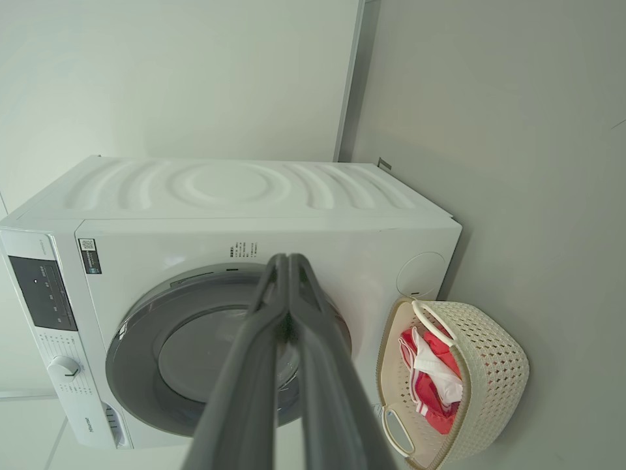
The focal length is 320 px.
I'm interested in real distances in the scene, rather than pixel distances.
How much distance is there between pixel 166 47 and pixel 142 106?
0.170 metres

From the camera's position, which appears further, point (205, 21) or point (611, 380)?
point (205, 21)

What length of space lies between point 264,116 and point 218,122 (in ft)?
0.468

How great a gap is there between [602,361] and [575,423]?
93 mm

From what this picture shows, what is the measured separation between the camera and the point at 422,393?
540 millimetres

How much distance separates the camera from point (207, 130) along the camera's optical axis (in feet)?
3.233

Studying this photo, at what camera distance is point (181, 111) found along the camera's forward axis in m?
0.941

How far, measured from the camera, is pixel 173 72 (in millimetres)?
892

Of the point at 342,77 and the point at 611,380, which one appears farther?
the point at 342,77

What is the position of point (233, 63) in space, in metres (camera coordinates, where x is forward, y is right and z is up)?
(0.932, -0.231, 0.490)

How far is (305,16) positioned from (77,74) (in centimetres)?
63.9

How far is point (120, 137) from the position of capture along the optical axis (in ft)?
2.970

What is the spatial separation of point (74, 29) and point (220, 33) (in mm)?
370

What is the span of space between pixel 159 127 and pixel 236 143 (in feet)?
0.766

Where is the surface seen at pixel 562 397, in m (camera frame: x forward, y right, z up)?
(0.417, 0.318, -0.208)

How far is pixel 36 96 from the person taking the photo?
793 mm

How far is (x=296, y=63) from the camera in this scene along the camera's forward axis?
3.223 feet

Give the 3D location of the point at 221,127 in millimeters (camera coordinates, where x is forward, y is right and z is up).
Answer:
(993, -286, 332)

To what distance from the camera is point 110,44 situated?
805mm

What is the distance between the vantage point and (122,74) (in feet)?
2.760
